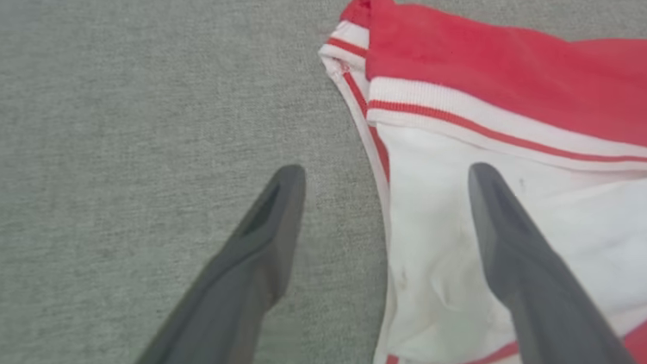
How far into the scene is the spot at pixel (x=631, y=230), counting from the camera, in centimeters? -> Approx. 12.8 cm.
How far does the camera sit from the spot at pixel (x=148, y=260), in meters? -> Approx. 0.165 m.
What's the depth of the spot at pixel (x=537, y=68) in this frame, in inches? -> Approx. 6.6 in.
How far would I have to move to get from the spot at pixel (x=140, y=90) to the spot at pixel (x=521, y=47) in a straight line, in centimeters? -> Approx. 16.8 cm.
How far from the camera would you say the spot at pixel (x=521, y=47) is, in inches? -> Approx. 6.7 in.
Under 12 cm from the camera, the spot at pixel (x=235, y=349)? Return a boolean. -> True
